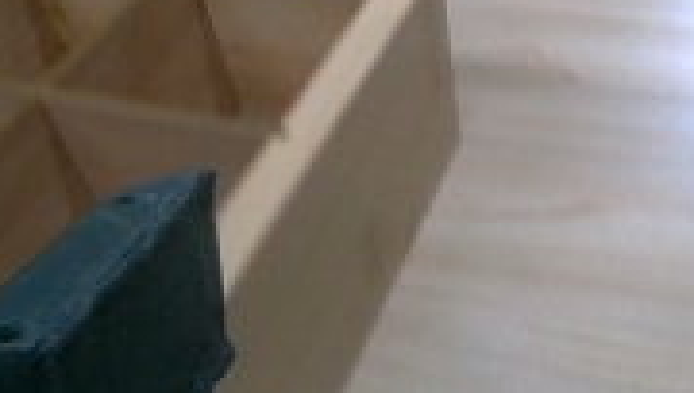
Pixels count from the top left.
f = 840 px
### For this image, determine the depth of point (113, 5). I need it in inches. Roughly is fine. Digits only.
12

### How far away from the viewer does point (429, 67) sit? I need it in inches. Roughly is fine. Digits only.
10

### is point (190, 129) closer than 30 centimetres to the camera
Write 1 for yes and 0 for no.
1

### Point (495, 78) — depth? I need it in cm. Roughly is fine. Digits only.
31

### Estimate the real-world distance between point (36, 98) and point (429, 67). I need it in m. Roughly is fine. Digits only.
0.11

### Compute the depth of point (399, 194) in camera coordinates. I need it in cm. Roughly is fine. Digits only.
25

